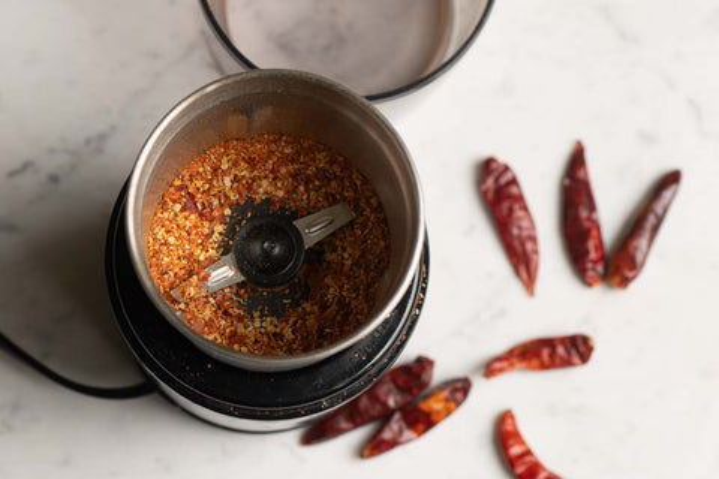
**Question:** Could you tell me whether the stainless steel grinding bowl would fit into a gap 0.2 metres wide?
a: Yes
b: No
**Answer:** a

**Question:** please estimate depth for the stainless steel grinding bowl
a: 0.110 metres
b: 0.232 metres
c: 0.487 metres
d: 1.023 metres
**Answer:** c

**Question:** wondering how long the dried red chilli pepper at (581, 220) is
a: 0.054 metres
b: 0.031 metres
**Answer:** a

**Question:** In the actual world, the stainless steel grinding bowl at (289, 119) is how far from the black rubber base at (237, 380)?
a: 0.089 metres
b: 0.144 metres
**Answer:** a

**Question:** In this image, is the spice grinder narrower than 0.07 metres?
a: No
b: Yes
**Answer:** a

